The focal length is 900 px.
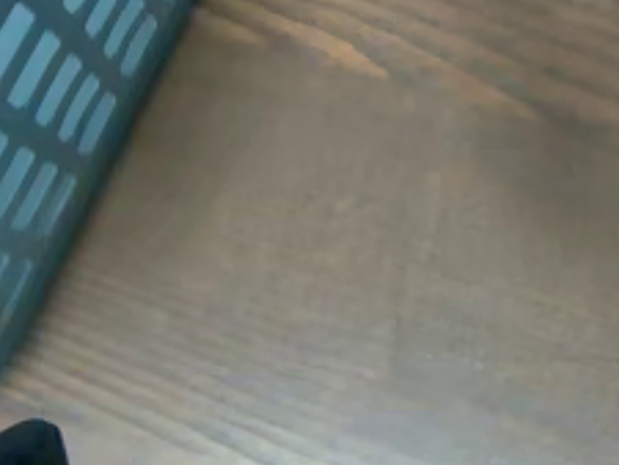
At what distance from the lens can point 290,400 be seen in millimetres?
400

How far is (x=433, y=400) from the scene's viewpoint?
1.273ft

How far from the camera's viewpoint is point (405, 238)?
403 mm

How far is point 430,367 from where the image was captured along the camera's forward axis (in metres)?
0.39

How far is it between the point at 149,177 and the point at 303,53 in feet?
0.30

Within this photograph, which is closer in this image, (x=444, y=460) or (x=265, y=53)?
(x=444, y=460)

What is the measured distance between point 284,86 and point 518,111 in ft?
0.36

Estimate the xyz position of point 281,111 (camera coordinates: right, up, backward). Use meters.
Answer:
(-0.011, 0.057, -0.425)

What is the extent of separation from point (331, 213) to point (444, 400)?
0.318 ft

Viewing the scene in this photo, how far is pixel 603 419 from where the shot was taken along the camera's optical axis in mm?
372

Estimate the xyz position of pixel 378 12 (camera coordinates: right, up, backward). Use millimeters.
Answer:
(33, 106, -425)

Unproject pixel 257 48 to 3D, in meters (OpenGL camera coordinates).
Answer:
(-0.023, 0.088, -0.433)

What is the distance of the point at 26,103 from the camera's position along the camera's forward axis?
1.041 ft

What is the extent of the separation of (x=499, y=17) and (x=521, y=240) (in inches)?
4.27

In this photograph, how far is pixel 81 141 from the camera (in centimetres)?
37.5

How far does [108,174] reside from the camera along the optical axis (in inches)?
17.10

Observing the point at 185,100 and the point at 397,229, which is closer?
the point at 397,229

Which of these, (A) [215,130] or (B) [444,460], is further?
(A) [215,130]

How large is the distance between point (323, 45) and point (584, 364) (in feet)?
0.63

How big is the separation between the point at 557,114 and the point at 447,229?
0.07 m

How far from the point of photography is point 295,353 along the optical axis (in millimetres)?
403
